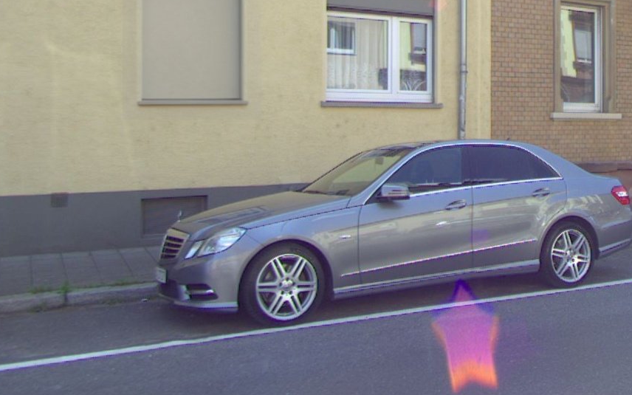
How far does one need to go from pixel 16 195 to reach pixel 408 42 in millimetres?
5553

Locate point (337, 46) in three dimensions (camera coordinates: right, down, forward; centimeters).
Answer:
(33, -214, 1072)

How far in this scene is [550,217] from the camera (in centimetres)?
695

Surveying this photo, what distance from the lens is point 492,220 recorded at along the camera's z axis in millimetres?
6606

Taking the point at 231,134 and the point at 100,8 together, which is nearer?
the point at 100,8

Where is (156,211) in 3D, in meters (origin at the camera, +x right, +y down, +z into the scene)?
(-1.91, 0.14, 9.66)

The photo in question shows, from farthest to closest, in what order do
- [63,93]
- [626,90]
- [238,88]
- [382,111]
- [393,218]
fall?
1. [626,90]
2. [382,111]
3. [238,88]
4. [63,93]
5. [393,218]

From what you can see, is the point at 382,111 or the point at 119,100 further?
the point at 382,111

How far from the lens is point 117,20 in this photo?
9.24m

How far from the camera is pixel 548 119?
37.9 feet

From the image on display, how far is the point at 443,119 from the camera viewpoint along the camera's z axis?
428 inches

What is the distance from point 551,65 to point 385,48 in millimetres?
2936

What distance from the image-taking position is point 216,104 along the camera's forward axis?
9.75 meters

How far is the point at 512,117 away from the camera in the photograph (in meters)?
11.3

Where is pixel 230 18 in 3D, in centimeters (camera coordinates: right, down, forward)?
(-111, -228, 984)

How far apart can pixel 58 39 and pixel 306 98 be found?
10.0 ft

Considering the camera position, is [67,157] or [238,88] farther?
[238,88]

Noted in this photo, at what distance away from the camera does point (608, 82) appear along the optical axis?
38.9 feet

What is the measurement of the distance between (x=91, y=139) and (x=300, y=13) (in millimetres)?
3014

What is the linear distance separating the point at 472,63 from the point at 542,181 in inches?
177

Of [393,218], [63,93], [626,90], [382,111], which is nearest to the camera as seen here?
[393,218]

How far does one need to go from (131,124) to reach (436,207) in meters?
4.50

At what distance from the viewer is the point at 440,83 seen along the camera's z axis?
425 inches
